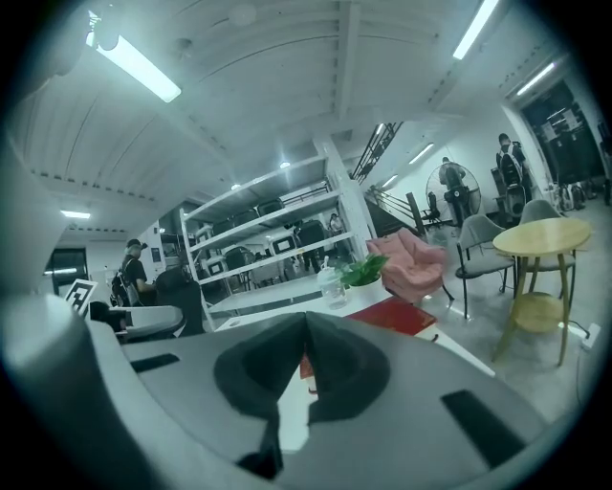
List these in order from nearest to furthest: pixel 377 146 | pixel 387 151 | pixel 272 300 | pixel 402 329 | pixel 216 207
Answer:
1. pixel 402 329
2. pixel 272 300
3. pixel 216 207
4. pixel 387 151
5. pixel 377 146

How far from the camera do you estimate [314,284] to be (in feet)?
4.940

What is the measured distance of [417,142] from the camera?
116.52 inches

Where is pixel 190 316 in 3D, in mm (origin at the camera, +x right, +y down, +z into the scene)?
(-745, 485, 732)

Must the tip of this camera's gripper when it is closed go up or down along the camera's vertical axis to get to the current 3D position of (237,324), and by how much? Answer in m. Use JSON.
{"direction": "down", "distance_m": 0.355}

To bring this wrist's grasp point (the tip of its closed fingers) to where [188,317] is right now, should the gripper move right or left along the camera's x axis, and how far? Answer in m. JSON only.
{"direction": "left", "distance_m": 0.753}

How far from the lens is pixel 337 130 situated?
1.846 m

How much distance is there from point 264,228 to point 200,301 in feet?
3.872

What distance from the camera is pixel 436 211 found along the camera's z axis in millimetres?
3366

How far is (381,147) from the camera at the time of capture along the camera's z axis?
412.3 centimetres

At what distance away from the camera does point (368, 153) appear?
4.857 meters

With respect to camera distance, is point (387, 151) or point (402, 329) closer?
point (402, 329)

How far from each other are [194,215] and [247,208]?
0.745 meters

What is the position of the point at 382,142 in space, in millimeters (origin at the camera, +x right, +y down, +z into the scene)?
(2602, -3376, 3931)

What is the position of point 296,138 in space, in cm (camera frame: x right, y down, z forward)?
(-12.7, -167.0, 201.7)

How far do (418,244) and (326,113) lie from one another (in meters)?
2.286

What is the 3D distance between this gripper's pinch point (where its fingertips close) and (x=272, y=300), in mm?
1436

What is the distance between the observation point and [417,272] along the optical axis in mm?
1252

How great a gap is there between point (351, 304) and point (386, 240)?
1.437 metres

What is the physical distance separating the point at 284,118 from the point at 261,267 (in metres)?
2.723

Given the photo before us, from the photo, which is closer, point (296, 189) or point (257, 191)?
point (257, 191)

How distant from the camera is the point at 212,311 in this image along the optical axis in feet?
4.908

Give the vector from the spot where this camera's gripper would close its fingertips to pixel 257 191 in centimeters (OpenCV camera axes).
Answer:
(-57.1, -67.1, 156.0)

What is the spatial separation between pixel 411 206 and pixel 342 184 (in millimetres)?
3361

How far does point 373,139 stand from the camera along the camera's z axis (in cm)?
413.1

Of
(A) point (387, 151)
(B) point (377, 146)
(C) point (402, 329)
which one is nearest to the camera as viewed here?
(C) point (402, 329)
